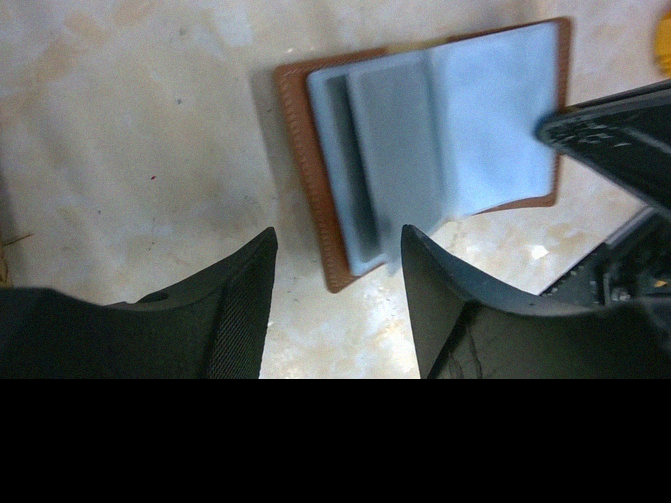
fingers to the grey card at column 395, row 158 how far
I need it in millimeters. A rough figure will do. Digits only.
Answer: 47
